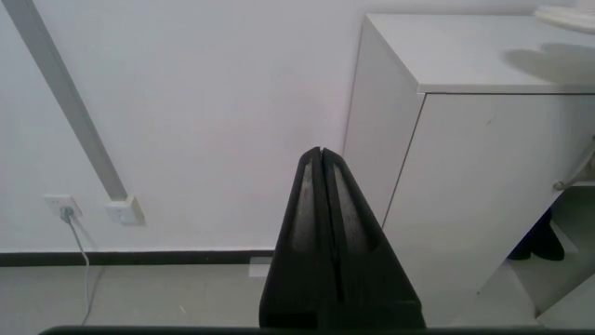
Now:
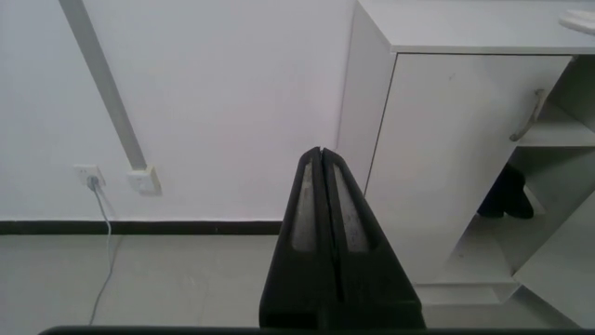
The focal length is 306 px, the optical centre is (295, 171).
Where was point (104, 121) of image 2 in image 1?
[75, 149]
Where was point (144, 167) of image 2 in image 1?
[124, 198]
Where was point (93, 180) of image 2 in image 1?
[67, 210]
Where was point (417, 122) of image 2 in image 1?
[445, 171]
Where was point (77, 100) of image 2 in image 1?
[42, 127]
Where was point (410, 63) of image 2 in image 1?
[441, 103]
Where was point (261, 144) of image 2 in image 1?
[255, 172]
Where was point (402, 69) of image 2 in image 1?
[430, 109]
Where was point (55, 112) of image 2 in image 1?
[17, 139]
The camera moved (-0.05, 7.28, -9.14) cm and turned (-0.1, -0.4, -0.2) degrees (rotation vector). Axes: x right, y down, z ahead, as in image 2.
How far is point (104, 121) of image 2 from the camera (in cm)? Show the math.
In image 1: (75, 149)
Lens distortion: small
Without the rotation = (75, 149) rotated by (0.1, 0.4, 0.2) degrees = (78, 148)
Disparity in y = 148 - 121 = 27 px
Pixels from centre = 148 - 171 = -23 px
Depth = (focal length * move down - pixels from centre * move ahead) / disparity = (306 * 7.28 - (-23) * (-9.14)) / 27 = (2227.68 - 210.22) / 27 = 2017.46 / 27 = 74.7 cm
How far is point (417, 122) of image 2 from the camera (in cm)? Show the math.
In image 1: (445, 171)
Lens distortion: small
Without the rotation = (445, 171) rotated by (0.1, 0.4, 0.2) degrees = (448, 171)
Disparity in y = 171 - 122 = 49 px
Pixels from centre = 171 - 171 = 0 px
Depth = (focal length * move down - pixels from centre * move ahead) / disparity = (306 * 7.28 - 0 * (-9.14)) / 49 = (2227.68 - 0) / 49 = 2227.68 / 49 = 45.5 cm
